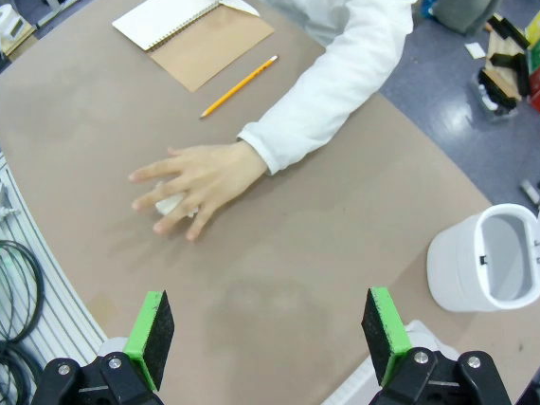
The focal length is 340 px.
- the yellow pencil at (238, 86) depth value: 555mm
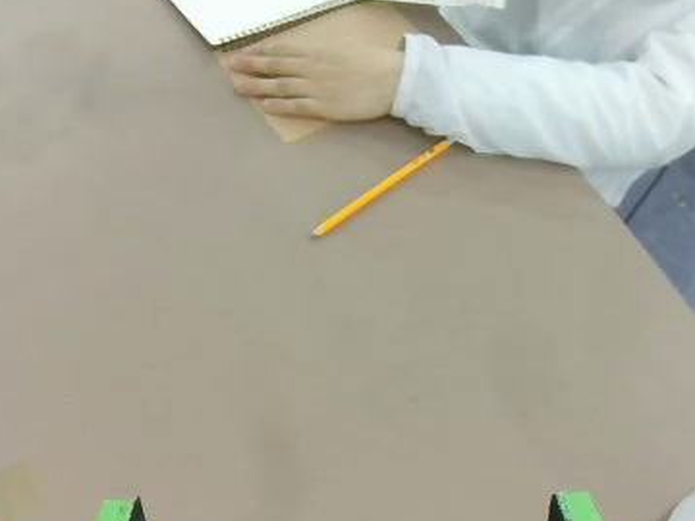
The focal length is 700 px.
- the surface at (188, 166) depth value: 604mm
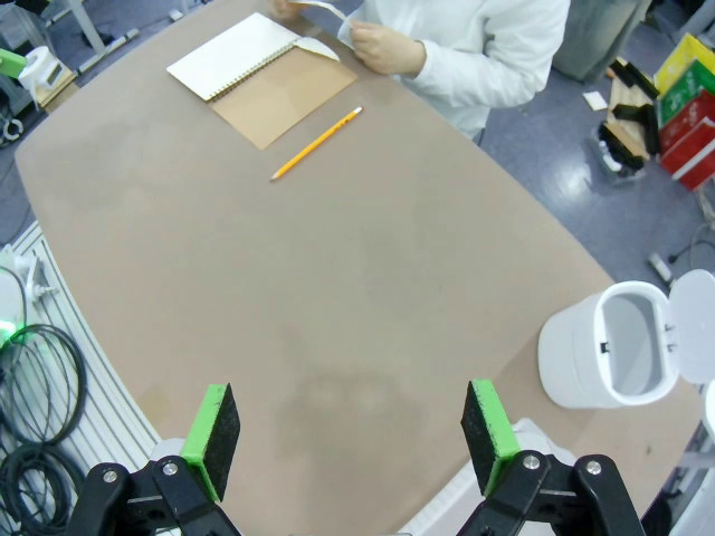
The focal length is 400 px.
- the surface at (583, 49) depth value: 1602mm
